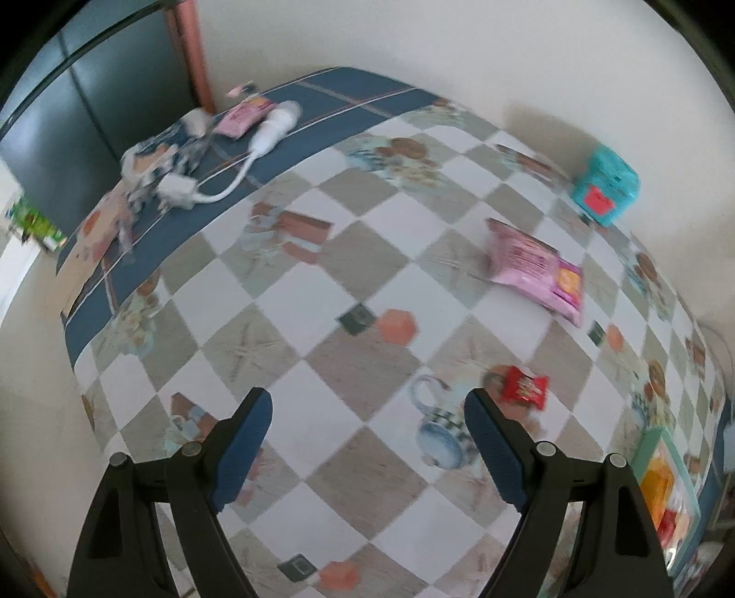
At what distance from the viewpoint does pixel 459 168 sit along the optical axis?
0.29 metres

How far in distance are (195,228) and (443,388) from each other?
11.27 inches

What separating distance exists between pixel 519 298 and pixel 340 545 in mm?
250

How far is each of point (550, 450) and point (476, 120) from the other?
18.35 inches

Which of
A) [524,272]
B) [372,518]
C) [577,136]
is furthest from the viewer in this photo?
[577,136]

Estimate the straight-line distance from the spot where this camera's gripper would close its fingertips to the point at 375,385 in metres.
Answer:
0.07

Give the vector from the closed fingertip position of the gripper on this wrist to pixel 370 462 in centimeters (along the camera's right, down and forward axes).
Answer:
(0.3, 6.7, 4.7)

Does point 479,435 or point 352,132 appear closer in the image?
point 479,435

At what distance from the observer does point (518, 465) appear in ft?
0.21

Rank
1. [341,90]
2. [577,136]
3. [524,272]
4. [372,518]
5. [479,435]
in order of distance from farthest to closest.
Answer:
[341,90], [577,136], [524,272], [372,518], [479,435]

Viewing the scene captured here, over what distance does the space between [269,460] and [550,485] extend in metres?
0.18

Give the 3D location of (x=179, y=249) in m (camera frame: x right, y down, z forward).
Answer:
(-0.194, -0.070, 0.242)

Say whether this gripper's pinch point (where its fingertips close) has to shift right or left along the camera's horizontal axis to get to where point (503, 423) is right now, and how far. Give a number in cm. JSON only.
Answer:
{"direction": "right", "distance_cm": 4.6}

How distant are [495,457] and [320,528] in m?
0.15

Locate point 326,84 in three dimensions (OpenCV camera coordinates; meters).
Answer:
(-0.074, -0.433, 0.394)

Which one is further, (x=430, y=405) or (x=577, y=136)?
(x=577, y=136)

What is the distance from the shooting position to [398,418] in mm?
190

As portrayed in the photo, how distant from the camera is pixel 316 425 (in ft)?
0.61

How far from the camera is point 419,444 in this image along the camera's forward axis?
18.3cm

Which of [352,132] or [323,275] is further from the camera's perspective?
[352,132]

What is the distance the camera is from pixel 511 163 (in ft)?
1.02

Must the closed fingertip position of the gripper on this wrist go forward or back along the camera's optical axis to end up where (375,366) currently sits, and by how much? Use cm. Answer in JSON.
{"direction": "forward", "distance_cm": 7.4}

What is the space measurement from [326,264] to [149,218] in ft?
0.82

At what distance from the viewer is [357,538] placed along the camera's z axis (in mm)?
154

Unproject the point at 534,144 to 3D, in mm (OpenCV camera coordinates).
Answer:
(270, -275, 332)

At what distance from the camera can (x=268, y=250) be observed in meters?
0.24

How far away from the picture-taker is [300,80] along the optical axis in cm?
40.9
